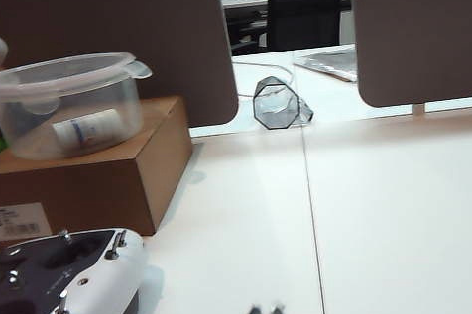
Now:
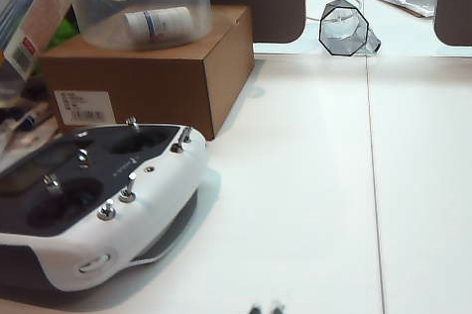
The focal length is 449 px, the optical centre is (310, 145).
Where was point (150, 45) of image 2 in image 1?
[80, 150]
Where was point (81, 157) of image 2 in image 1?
[12, 279]
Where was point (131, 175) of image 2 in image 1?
[62, 293]
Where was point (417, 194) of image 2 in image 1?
[358, 259]
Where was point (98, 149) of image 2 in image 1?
[31, 266]
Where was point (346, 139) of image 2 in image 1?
[287, 212]
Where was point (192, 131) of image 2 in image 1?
[128, 233]
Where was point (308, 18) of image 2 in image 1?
[243, 96]
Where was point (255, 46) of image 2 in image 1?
[192, 130]
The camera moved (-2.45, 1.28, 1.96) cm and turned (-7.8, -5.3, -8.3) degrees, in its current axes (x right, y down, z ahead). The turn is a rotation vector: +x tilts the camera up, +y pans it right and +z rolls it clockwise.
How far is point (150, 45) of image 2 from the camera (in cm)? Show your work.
In image 1: (80, 150)
Lens distortion: small
With the camera's turn undone = (80, 150) rotated by (7.8, 5.3, 8.3) degrees = (134, 60)
Parallax in x = 134 - 150 = -16 px
Pixels from centre = 134 - 310 = -176 px
Depth = (focal length * move right - pixels from centre * move ahead) / parallax = (449 * (-2.45) - (-176) * 1.96) / (-16) = (-1100.05 - (-344.96)) / (-16) = -755.09 / (-16) = 47.2 cm
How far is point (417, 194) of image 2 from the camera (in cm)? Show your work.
In image 1: (358, 259)
Lens distortion: small
With the camera's turn undone = (358, 259) rotated by (7.8, 5.3, 8.3) degrees = (386, 205)
Parallax in x = 386 - 417 = -31 px
Pixels from centre = 386 - 310 = 76 px
Depth = (focal length * move right - pixels from centre * move ahead) / parallax = (449 * (-2.45) - 76 * 1.96) / (-31) = (-1100.05 - 148.96) / (-31) = -1249.01 / (-31) = 40.3 cm
